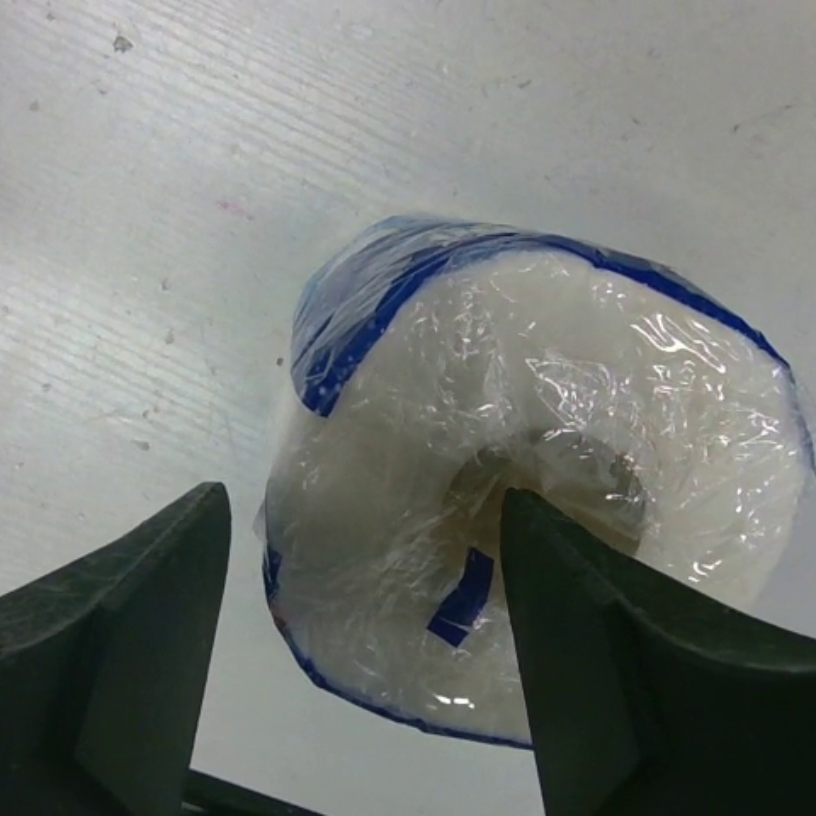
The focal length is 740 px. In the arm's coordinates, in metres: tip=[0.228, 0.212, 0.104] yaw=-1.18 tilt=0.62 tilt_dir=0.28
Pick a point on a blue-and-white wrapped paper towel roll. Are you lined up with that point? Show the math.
Blue-and-white wrapped paper towel roll: pixel (548, 425)
Spot straight below the gripper: (362, 497)
Gap right in the image ≈ 0.032 m
Gap up in the image ≈ 0.019 m
Image right, in the arm's axes = (cos(yaw), sin(yaw)) = (cos(-1.18), sin(-1.18)) = (0.381, -0.925)
Image up, in the arm's axes = (-sin(yaw), cos(yaw)) = (0.925, 0.381)
Move = gap right · image right + gap up · image up = 0.032 · (0.381, -0.925) + 0.019 · (0.925, 0.381) = (0.030, -0.022) m
New position = tip + move = (0.228, 0.212) + (0.030, -0.022) = (0.258, 0.190) m
Length of the move = √(0.030² + (-0.022)²) = 0.037 m
Lined up (within 0.02 m)? 0.037 ≥ 0.02, so no
